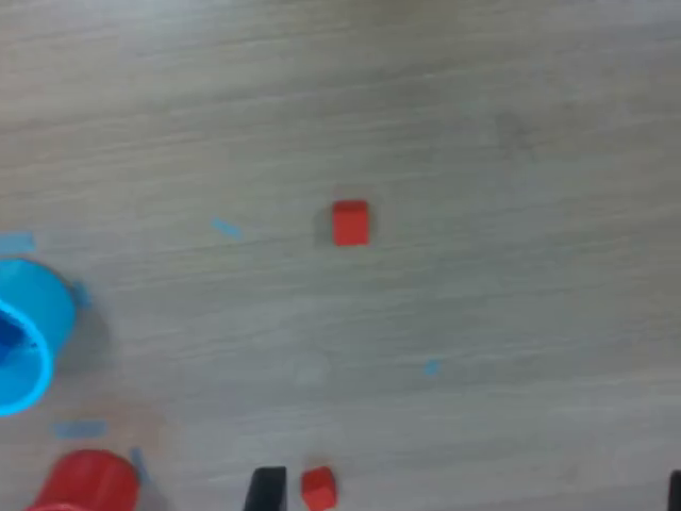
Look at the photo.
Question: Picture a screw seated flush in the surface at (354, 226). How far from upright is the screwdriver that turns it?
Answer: 5 degrees

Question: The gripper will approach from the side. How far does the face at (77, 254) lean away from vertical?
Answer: 90 degrees

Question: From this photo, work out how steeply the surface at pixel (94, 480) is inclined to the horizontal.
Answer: 84 degrees

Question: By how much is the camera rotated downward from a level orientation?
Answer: 65 degrees

